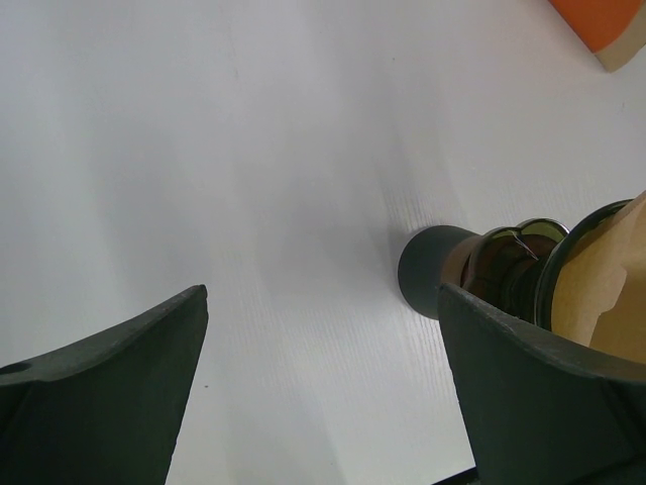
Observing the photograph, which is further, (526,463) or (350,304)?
(350,304)

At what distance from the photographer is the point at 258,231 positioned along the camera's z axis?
35.0cm

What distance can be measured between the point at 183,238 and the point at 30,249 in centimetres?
12.0

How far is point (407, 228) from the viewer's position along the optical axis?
1.227 ft

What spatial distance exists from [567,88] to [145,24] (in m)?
0.409

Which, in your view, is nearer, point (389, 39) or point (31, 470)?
point (31, 470)

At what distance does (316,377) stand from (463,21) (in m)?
0.369

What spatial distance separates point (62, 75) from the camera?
1.052 ft

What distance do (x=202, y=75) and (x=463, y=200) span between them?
0.267 metres

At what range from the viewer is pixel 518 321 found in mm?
100

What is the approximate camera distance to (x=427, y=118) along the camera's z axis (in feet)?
1.235

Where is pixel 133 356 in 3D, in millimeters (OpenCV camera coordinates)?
(-45, 26, 92)

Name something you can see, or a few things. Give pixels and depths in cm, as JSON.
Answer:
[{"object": "coffee filter", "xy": [616, 278], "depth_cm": 15.3}, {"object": "dripper", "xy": [500, 265], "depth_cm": 23.4}]

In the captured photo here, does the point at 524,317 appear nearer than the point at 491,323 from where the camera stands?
No

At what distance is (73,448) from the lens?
7.0 centimetres

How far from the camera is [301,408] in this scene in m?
0.358

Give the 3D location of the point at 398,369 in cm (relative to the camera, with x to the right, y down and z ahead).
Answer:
(6.8, 11.7, 37.4)

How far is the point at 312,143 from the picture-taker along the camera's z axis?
35.7 centimetres
